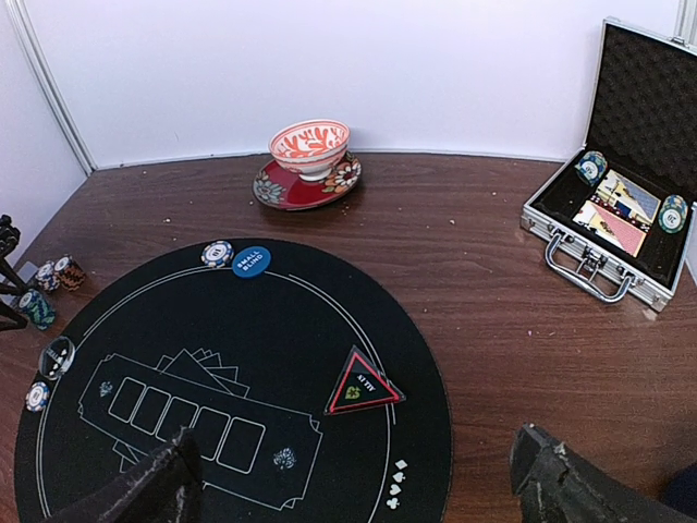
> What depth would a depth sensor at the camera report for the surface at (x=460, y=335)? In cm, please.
33.4
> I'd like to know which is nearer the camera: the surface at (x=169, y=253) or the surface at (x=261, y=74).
surface at (x=169, y=253)
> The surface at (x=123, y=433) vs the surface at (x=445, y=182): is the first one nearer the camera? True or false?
true
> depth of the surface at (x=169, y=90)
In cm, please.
57.5
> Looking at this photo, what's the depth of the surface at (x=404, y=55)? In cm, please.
47.6
